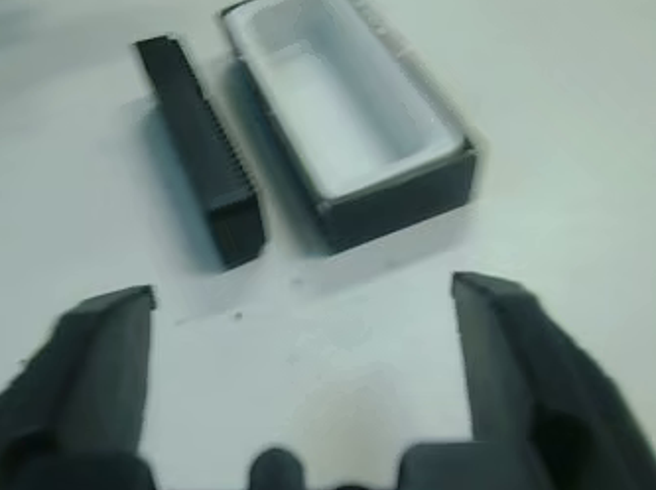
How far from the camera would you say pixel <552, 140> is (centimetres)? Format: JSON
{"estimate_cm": 20.2}
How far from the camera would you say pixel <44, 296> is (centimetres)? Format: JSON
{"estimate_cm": 18.1}
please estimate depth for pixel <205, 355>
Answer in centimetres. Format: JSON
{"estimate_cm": 16.3}
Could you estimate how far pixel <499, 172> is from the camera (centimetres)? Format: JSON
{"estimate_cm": 19.6}
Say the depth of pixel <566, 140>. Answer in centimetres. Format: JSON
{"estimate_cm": 20.2}
